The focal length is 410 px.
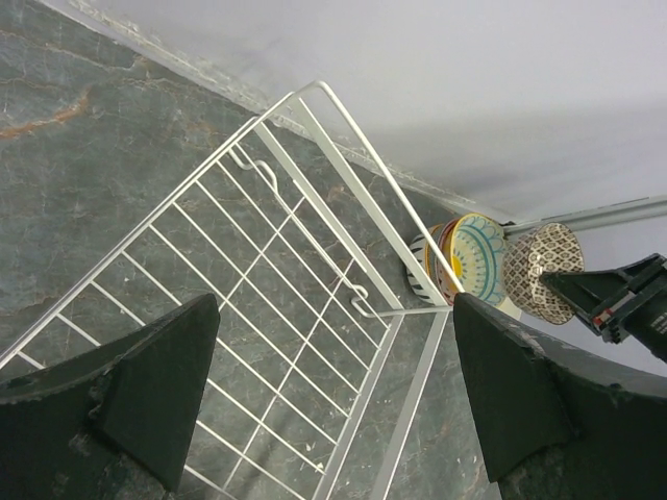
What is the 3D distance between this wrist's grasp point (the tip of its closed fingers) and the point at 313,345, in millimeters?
290

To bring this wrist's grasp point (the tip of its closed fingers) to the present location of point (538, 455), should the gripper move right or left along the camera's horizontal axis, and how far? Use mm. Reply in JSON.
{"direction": "right", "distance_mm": 44}

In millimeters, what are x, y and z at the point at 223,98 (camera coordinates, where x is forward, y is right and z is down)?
(397, -114, -148)

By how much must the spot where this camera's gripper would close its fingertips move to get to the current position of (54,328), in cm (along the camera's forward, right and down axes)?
(12.3, -19.0, 3.4)

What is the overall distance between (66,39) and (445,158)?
0.418 meters

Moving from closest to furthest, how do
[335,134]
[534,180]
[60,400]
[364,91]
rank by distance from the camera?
[60,400] → [364,91] → [335,134] → [534,180]

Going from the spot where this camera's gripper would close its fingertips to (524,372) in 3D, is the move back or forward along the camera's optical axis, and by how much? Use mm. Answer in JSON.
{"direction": "back", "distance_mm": 58}

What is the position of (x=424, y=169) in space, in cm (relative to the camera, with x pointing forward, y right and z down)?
(56.3, 11.7, -11.1)

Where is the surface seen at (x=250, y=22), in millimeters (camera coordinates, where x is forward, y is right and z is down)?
(316, -70, -178)

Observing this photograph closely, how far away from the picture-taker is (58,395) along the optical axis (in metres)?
0.067

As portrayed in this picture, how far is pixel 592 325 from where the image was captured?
439 mm

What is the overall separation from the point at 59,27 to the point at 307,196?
233mm

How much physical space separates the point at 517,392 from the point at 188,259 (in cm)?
30.5

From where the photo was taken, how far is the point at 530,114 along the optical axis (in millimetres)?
429

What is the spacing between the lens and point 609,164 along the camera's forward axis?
552 millimetres

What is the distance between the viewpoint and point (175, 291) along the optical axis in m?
0.334

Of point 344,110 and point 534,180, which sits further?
point 534,180

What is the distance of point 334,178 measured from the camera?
0.491 m

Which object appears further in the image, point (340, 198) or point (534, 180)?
point (534, 180)

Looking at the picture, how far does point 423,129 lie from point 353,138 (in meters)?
0.080

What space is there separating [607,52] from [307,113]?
0.851 feet

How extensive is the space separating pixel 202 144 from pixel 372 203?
0.165 meters

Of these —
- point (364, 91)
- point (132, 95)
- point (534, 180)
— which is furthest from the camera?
point (534, 180)

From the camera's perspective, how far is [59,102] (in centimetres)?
29.6

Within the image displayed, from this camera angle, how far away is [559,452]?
0.077 m

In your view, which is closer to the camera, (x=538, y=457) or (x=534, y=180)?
(x=538, y=457)

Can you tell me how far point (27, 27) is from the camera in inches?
11.40
